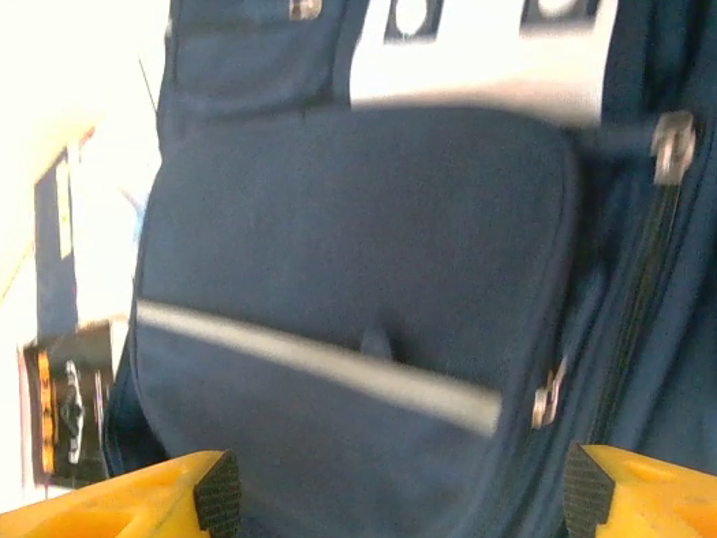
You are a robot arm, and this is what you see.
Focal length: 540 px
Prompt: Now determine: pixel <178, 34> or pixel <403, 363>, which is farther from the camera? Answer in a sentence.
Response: Pixel <178, 34>, it's more distant.

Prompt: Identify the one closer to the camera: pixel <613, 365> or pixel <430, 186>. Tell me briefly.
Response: Closer: pixel <613, 365>

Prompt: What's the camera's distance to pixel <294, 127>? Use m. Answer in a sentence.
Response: Its depth is about 0.242 m.

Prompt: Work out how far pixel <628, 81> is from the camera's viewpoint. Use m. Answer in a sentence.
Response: Its depth is about 0.150 m.

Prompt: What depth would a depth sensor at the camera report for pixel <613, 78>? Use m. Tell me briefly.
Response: Roughly 0.153 m from the viewpoint.

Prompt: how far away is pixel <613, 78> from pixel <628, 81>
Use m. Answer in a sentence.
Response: That's roughly 0.005 m.

